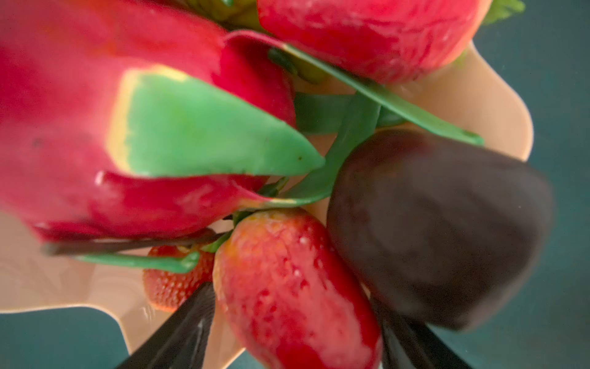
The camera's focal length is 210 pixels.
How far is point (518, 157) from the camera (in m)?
0.078
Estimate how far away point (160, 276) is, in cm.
9.4
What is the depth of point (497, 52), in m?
0.138
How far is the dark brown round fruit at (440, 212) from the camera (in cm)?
5.7
